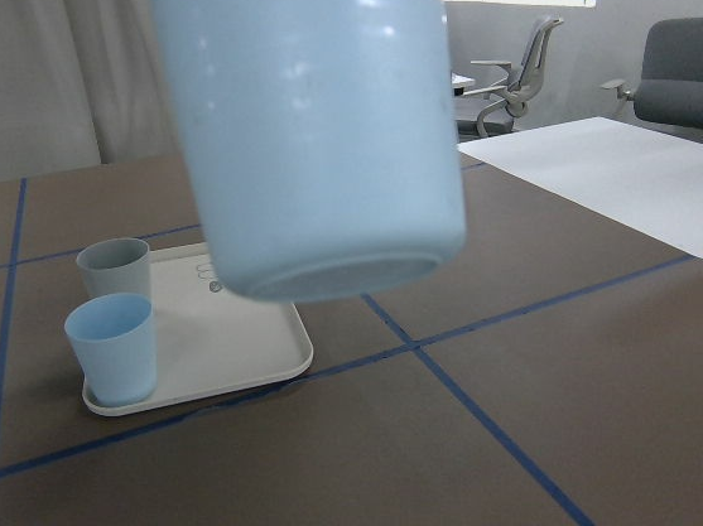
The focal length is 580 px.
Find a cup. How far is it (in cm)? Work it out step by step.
Location: (118, 356)
Edge pixels: (101, 297), (136, 401)
Apparent size = √((136 − 101)² + (401 − 297)²) = 110 px
Physical size ≈ 10.1 cm
Depth = focal length × physical size / apparent size = 580 × 10.1 / 110 = 53.3 cm
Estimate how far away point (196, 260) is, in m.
0.79
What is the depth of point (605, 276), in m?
0.69
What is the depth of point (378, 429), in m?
0.49
